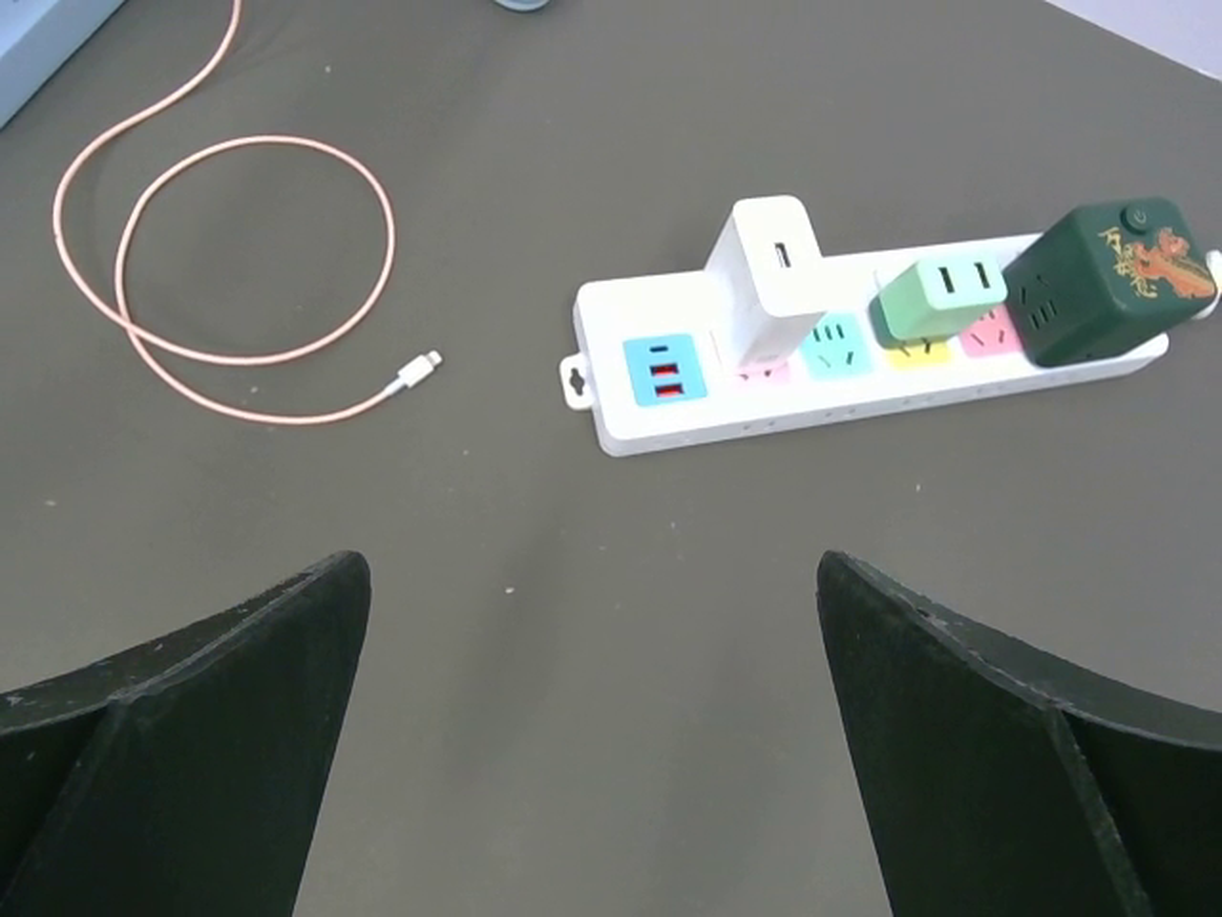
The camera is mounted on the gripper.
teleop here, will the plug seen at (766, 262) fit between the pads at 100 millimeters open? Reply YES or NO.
YES
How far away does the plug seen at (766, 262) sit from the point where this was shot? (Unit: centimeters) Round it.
30 centimeters
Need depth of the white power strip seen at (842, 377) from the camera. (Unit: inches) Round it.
14 inches
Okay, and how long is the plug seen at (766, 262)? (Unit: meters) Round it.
0.07 meters
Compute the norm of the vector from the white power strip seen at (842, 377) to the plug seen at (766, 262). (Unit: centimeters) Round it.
8 centimeters
